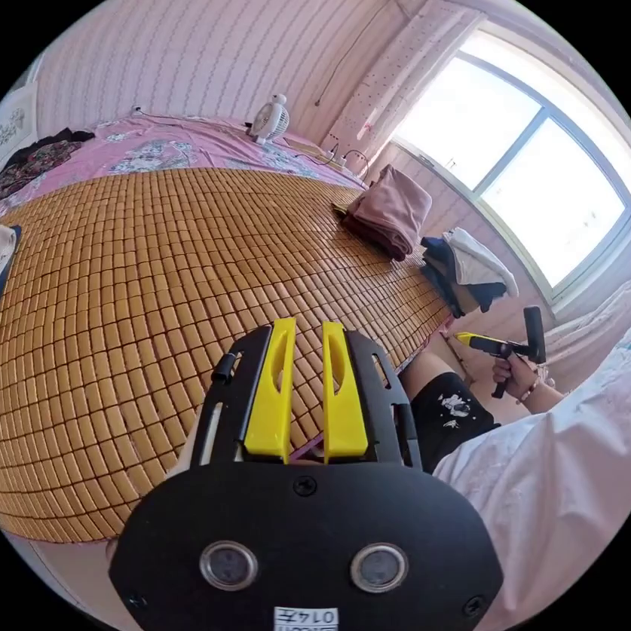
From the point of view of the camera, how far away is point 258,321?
0.371 metres

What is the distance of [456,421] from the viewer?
0.349m

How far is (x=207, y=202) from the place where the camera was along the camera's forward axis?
0.503m

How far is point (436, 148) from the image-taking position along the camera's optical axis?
1.436 metres

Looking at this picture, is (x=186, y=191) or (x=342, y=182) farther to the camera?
(x=342, y=182)

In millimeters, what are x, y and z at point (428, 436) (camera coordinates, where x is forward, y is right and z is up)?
(358, 235, -250)

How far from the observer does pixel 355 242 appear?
0.716 meters

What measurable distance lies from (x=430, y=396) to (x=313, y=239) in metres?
0.530

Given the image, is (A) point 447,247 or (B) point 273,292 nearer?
(B) point 273,292

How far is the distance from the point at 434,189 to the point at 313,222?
1.519m

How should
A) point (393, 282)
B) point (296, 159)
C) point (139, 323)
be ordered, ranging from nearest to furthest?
1. point (139, 323)
2. point (393, 282)
3. point (296, 159)

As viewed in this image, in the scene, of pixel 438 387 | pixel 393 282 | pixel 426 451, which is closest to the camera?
pixel 426 451

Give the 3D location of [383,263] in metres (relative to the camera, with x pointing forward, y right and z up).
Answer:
(0.723, 0.243, 0.186)

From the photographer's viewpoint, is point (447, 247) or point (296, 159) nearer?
point (447, 247)

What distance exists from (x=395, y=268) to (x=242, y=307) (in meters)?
0.592

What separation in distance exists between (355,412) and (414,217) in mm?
821

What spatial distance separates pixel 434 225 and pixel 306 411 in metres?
1.901

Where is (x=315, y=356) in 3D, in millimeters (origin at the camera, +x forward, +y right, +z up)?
(369, 0, -73)

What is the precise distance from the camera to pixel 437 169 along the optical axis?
57.63 inches

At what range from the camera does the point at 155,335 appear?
0.273m

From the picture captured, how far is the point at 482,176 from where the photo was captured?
1.294m

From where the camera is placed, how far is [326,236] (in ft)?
2.154

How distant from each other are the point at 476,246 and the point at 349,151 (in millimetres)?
1664
